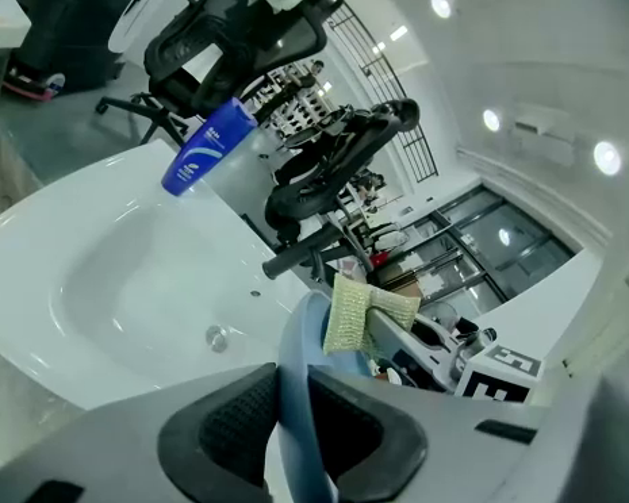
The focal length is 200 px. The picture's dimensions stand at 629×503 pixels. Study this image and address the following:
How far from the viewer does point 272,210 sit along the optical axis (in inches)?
36.59

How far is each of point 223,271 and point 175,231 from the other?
11.2 cm

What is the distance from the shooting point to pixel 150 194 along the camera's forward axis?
249mm

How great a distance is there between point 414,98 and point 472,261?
4317 mm

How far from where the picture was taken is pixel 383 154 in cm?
536.1

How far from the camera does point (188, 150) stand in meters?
0.248

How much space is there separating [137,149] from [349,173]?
2.320 ft

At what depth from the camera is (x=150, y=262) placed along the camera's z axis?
229mm

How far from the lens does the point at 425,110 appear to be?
4.736 metres

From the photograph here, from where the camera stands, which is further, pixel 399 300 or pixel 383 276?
pixel 383 276

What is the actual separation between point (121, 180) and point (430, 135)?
270.82 inches

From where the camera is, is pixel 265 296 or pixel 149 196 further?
pixel 265 296

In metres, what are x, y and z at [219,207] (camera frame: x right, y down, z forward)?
(-0.191, -0.093, 0.386)

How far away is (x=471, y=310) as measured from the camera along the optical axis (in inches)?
137.87

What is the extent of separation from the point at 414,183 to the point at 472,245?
8.125ft

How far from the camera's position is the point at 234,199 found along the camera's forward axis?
1.451 m

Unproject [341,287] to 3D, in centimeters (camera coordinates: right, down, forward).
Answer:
(3.0, 3.9, 22.1)

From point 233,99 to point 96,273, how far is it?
27.2 centimetres

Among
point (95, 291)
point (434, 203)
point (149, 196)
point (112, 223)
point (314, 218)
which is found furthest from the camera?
point (434, 203)

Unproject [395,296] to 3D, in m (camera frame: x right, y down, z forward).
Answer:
(0.099, 0.053, 0.239)

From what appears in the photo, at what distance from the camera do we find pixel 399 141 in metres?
5.249

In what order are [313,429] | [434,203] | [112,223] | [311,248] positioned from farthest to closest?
[434,203] > [311,248] > [112,223] > [313,429]
